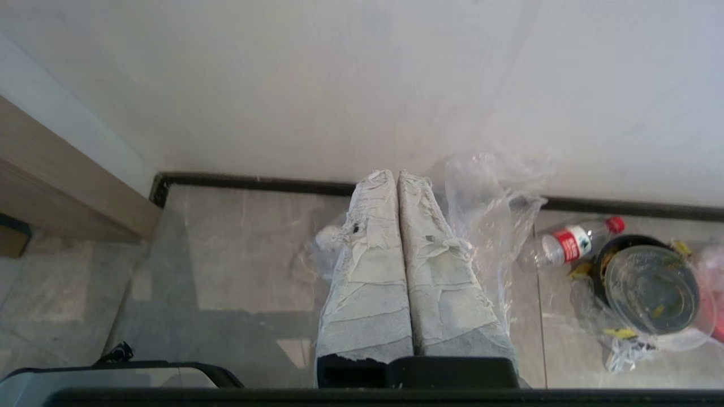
How far is it from the round black container at (650, 282) over to the surface at (270, 300) (cm)? No need to be exact. Just the number.
69
In this photo, does the small bottle at (568, 243) lie less than 120cm from the point the shot was taken from? (Y/N)
Y
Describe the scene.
A gripper with two fingers wrapped in worn, whitish tape points toward a plain pale wall above a grey tiled floor. Clear plastic bags lie near the fingers, and on the right are a plastic bottle with a red cap and some used food containers. A wood-look panel stands at the left.
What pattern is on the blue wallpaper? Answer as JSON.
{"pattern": null, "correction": "The wall is plain and whitish, not blue or patterned."}
Which one is closer up, the round black container at (650, 282) or the surface at (269, 190)?
round black container at (650, 282)
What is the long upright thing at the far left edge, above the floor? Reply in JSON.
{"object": "light brown wood-look panel"}
